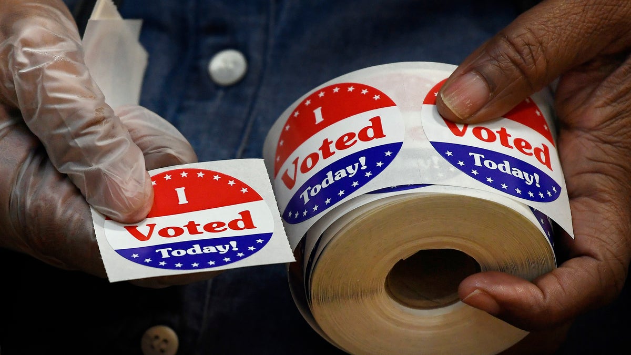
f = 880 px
Q1. From this photo, how wide is the roll of stickers at (409, 208), in cm?
A1. 8.8 cm

Q2. How much distance separates the camera from the roll of stickers at (409, 208), in cm?
A2. 24.4 cm

Q3. Measure the sticker with red top at (195, 223) for me, longest side. Use cm.
A3. 4.7 cm

